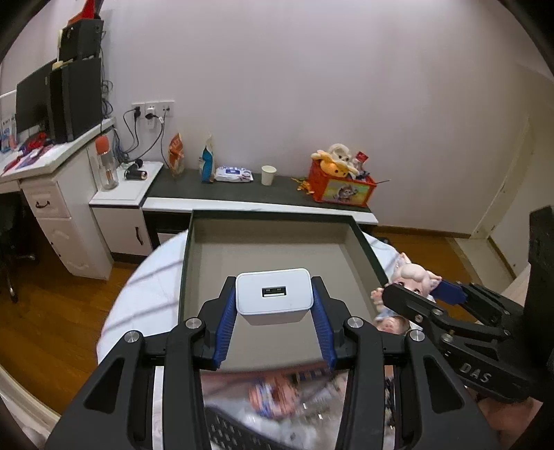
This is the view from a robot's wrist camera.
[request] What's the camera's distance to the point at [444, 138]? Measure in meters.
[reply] 1.108
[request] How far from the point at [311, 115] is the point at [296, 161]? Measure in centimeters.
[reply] 28.5
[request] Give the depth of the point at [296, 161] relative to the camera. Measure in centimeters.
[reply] 118.5
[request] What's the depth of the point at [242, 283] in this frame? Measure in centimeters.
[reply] 10.7
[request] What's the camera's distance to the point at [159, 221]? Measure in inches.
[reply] 35.1
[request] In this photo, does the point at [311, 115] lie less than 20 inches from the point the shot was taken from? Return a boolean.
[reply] False
